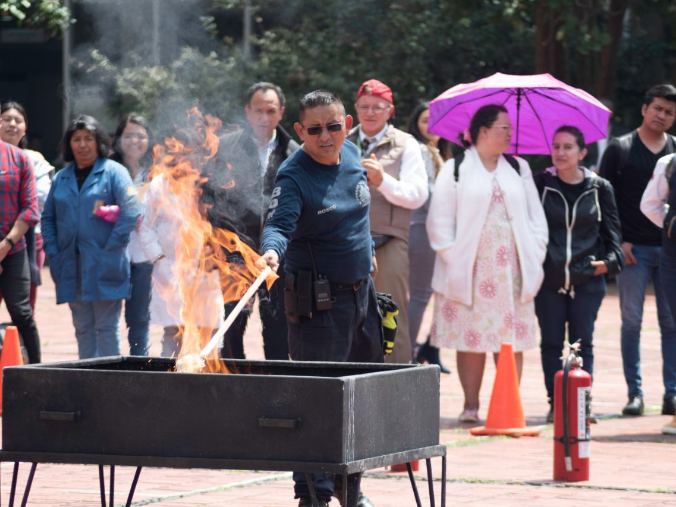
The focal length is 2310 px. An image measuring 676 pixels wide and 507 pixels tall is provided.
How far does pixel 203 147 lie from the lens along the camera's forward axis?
44.0ft

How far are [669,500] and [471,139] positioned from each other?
556 cm

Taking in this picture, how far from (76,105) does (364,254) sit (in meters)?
26.0

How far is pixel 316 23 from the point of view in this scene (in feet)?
151

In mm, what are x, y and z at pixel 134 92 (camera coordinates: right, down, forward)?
(-3446, -2723, 39077)

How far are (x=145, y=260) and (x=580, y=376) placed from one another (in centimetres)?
551

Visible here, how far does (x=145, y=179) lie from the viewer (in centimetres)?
1759

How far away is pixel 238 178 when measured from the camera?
14.8 m

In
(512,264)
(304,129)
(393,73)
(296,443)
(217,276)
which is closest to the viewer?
(296,443)

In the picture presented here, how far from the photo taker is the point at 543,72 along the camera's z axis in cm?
3880

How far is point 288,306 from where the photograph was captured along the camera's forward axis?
10983 mm

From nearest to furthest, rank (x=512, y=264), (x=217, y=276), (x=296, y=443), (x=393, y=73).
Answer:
(x=296, y=443)
(x=217, y=276)
(x=512, y=264)
(x=393, y=73)

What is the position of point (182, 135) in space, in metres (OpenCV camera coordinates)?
(-0.98, -0.74, 14.59)

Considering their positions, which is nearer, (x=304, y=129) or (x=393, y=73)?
(x=304, y=129)

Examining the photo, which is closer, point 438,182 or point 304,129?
point 304,129

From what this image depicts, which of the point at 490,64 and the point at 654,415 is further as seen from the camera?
the point at 490,64

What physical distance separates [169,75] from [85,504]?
29263mm

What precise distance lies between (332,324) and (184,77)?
2946cm

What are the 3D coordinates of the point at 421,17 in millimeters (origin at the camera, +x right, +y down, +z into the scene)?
(1625, -4607, 45165)

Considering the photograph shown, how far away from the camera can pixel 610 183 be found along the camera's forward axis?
55.4 ft

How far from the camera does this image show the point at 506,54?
154 feet

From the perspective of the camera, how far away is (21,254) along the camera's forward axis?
665 inches

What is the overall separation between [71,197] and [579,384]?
5.46 m
